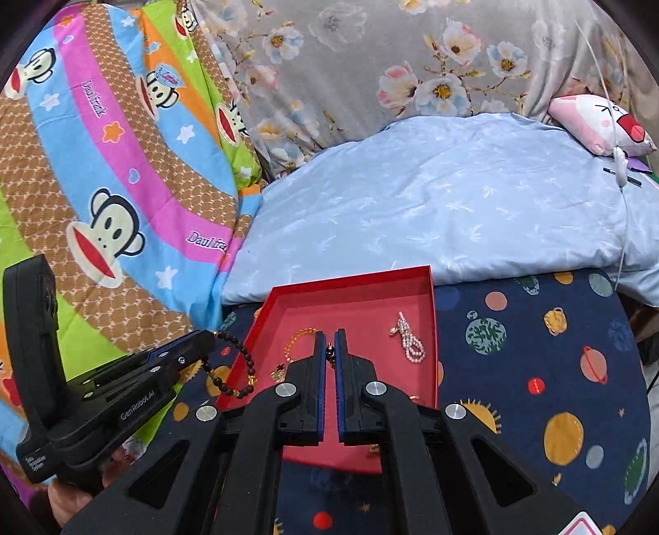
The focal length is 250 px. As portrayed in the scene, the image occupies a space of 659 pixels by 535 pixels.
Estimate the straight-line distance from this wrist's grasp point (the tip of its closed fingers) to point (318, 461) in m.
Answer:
0.174

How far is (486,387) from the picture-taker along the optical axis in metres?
0.206

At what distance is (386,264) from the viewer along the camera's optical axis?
359 millimetres

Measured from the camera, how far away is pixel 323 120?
36.17 inches

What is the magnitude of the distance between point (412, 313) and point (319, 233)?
0.259m

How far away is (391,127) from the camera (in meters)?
0.878

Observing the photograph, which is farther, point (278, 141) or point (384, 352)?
point (278, 141)

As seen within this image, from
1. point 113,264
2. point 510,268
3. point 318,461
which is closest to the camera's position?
point 318,461

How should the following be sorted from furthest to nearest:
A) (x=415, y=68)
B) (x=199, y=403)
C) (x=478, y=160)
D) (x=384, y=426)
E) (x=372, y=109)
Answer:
(x=372, y=109) > (x=415, y=68) > (x=478, y=160) > (x=199, y=403) > (x=384, y=426)

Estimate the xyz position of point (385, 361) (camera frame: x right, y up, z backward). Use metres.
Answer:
(0.063, -0.098, -0.281)

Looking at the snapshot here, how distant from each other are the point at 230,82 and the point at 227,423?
1111 mm

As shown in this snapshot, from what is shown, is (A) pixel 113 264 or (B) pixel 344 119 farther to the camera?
(B) pixel 344 119

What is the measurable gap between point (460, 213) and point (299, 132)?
85.9 cm

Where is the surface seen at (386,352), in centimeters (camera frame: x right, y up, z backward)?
(6.6, -8.9, -29.0)

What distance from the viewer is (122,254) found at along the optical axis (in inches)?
16.09

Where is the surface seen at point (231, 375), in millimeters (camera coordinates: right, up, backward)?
(-125, -124, -286)

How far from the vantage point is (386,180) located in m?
0.596

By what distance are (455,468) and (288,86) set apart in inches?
44.51

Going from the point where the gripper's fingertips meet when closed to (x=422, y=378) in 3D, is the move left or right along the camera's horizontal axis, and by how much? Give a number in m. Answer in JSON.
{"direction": "right", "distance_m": 0.097}

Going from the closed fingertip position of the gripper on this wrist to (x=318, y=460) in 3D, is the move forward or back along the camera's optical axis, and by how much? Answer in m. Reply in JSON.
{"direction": "forward", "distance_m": 0.083}

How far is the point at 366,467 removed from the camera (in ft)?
0.628

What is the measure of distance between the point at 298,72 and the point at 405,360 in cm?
103.3

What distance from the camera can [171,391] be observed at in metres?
0.108

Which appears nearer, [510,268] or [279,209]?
[510,268]

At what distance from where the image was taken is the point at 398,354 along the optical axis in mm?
280

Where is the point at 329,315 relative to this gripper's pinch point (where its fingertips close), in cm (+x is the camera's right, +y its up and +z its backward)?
(-0.3, -2.0, -23.9)

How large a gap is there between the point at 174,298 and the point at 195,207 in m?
0.274
